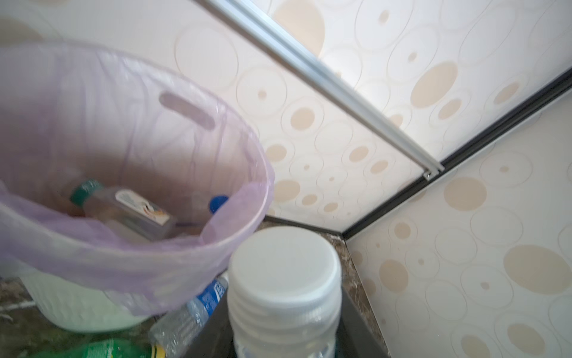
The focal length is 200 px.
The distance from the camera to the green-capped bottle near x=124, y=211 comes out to 29 cm.
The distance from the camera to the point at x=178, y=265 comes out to 15 cm.
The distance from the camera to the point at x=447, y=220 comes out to 65 cm.
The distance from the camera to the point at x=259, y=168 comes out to 30 cm.
